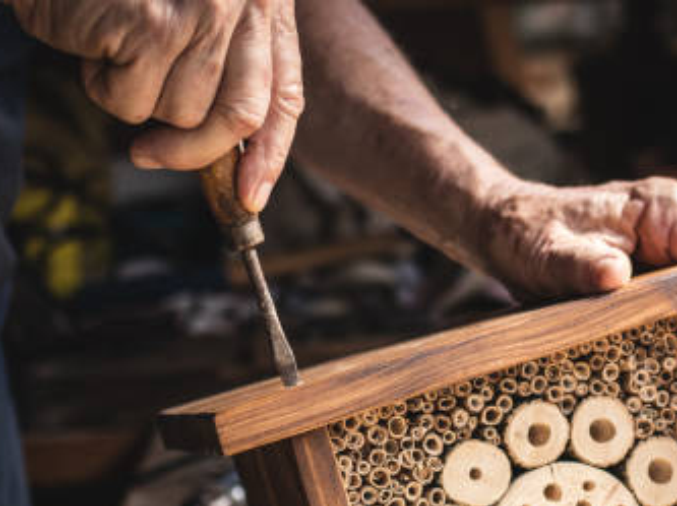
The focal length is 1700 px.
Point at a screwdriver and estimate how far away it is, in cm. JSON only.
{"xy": [247, 248], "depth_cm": 88.6}
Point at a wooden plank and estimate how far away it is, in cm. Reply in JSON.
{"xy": [432, 362], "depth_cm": 86.3}
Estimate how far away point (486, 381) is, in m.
0.898
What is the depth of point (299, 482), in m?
0.852
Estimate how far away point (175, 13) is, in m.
0.841
